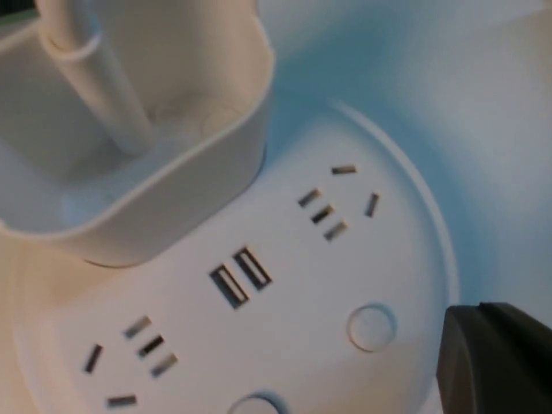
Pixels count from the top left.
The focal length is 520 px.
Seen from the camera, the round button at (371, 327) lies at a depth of 139 mm.
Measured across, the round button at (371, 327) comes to 13 mm.
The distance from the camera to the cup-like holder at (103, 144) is 146 mm.
